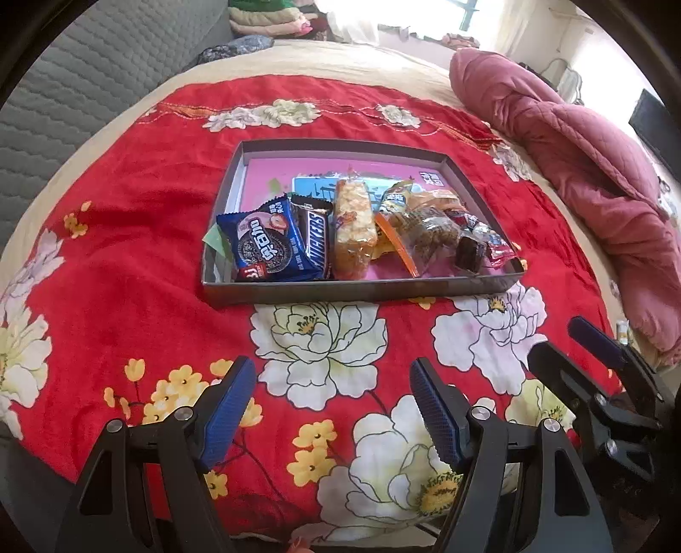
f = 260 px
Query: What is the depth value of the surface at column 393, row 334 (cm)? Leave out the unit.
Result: 20
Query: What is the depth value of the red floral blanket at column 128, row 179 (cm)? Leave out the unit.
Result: 24
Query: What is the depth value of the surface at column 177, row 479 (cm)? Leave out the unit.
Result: 5
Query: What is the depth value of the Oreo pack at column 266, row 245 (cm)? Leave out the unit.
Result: 19
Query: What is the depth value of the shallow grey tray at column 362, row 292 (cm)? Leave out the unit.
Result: 20
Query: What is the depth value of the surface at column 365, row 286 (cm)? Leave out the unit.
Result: 19
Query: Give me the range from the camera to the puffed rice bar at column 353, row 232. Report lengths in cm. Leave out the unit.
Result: 19
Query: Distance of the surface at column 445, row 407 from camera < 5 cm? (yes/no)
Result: no
